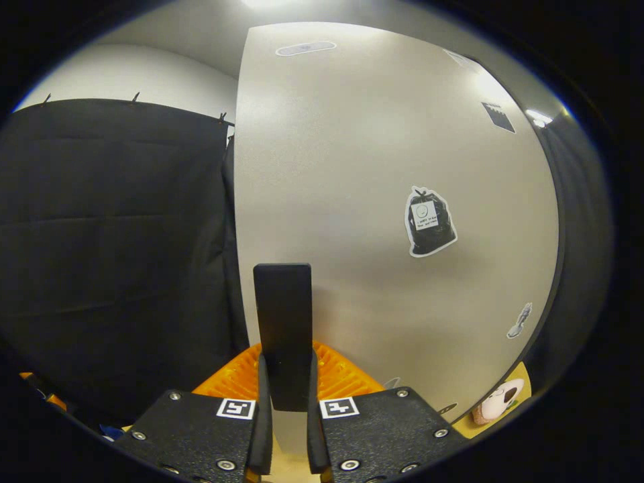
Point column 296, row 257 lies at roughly 15.9 cm from the camera.
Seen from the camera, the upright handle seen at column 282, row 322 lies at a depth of 11.4 cm.
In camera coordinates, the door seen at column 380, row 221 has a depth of 14.3 cm.
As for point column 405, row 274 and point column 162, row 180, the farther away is point column 162, row 180.
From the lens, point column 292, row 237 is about 15.9 cm away.
